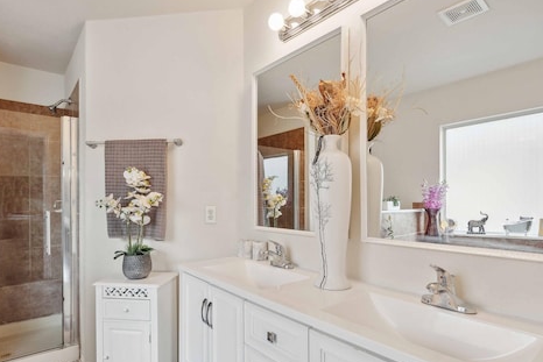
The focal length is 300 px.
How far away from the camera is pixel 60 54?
2624 mm

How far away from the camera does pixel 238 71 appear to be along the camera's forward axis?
2.13m

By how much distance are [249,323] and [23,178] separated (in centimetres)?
254

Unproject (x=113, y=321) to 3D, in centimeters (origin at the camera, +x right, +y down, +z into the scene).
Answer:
(-93, 83, 164)

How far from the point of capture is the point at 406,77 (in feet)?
4.22

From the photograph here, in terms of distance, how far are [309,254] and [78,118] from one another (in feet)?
6.56

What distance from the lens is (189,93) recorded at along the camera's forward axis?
2127mm

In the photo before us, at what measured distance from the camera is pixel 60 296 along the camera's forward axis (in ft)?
7.39

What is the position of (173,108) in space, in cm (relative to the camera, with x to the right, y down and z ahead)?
(-69, -49, 211)

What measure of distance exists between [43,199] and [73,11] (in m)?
1.49

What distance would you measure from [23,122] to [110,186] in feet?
4.13

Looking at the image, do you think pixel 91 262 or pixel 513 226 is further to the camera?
pixel 91 262

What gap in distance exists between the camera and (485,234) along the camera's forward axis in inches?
40.6

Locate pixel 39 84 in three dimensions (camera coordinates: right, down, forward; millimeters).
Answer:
(-2309, -951, 2915)

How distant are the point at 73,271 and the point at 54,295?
47 centimetres

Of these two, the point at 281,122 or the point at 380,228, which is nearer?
the point at 380,228

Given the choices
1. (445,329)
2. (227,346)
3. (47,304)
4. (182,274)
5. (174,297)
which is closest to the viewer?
(445,329)

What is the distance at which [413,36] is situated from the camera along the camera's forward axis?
1.28 meters

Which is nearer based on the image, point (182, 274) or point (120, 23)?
point (182, 274)

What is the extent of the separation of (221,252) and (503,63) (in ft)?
5.51

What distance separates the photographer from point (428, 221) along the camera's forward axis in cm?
116

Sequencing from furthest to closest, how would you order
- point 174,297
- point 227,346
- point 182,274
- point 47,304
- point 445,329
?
point 47,304, point 174,297, point 182,274, point 227,346, point 445,329

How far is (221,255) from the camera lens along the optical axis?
80.2 inches
